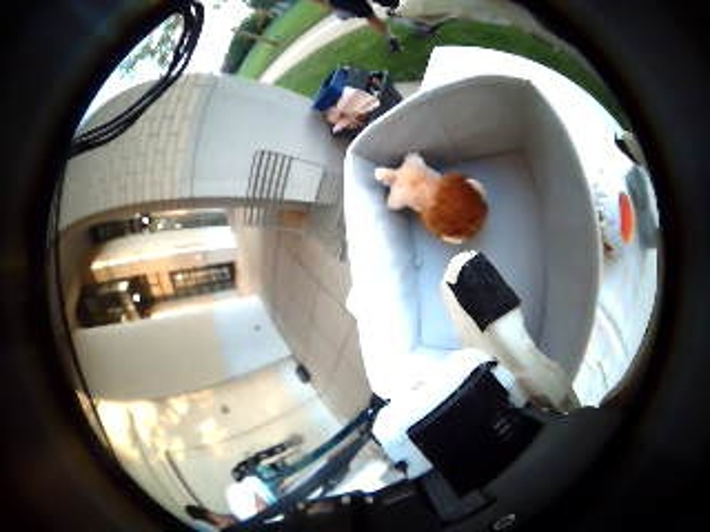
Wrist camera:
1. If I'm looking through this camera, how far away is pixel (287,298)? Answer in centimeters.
Maybe 266.5 cm.
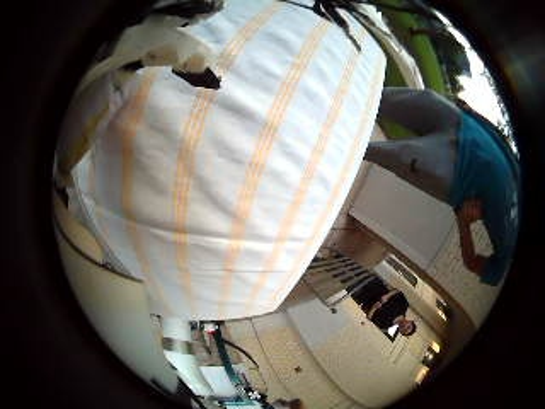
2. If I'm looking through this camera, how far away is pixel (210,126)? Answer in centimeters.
Maybe 9.0 cm.
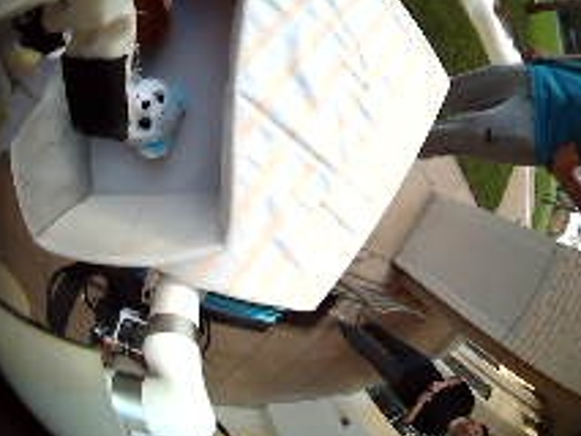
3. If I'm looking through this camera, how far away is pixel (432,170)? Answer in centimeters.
Maybe 149.3 cm.
